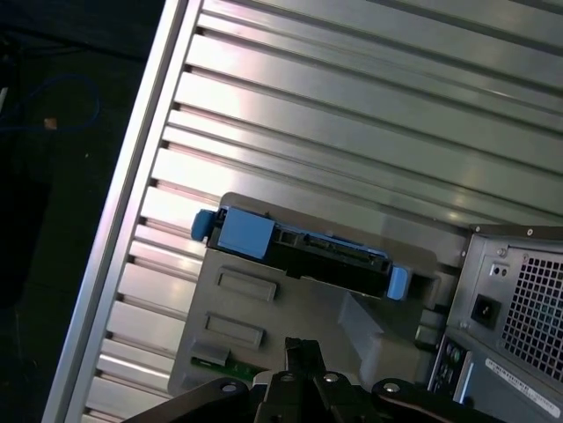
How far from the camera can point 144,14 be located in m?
1.172

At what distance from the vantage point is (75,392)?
1.129ft

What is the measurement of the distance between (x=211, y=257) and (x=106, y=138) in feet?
3.446

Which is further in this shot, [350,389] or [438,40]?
[438,40]

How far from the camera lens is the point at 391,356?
197 millimetres

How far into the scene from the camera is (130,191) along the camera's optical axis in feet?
1.137

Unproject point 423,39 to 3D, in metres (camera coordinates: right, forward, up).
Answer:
(0.140, 0.341, 0.174)

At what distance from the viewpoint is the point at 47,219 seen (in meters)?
1.187

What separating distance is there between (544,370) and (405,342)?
10.4cm

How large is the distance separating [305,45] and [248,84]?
0.225 feet

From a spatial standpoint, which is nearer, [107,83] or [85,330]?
[85,330]

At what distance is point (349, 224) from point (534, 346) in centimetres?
17.1

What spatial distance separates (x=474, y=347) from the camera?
0.279 meters

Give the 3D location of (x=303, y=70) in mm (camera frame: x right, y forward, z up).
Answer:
(22, 344, 144)

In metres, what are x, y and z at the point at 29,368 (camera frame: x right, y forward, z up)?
(-0.880, 1.198, -0.532)

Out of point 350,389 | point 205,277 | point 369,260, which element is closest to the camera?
point 350,389

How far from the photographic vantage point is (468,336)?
0.304 metres

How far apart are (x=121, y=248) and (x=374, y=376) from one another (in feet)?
0.870

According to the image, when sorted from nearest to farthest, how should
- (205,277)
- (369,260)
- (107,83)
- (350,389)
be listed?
(350,389) < (369,260) < (205,277) < (107,83)

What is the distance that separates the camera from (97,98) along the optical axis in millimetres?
1188

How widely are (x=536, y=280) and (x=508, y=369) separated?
0.069 m

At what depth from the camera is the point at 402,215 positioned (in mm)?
341

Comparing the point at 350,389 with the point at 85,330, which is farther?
the point at 85,330
